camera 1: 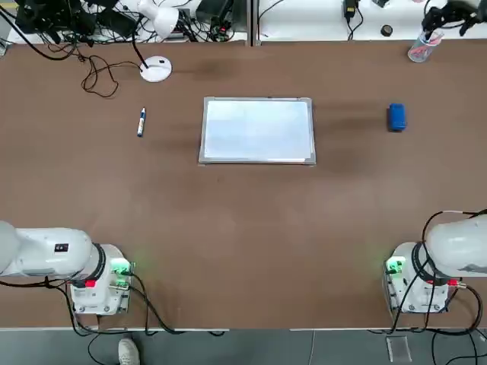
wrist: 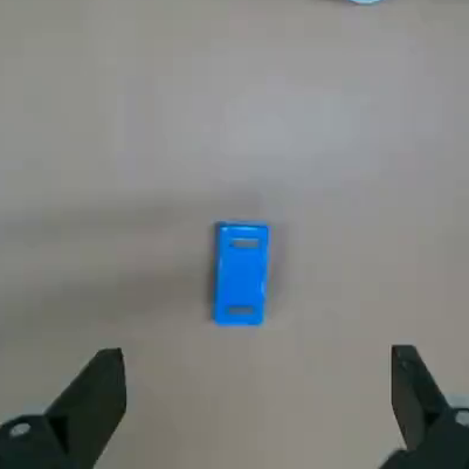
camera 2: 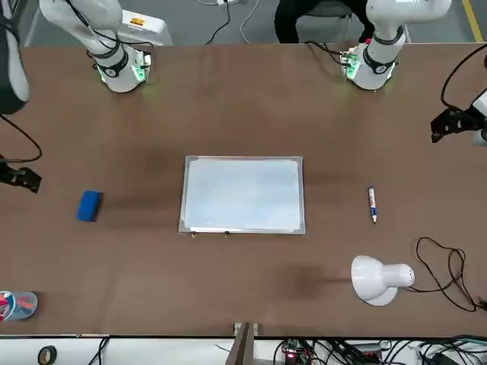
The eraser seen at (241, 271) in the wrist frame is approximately 5.7 cm in width.
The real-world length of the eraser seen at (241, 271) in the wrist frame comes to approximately 11.0 cm.
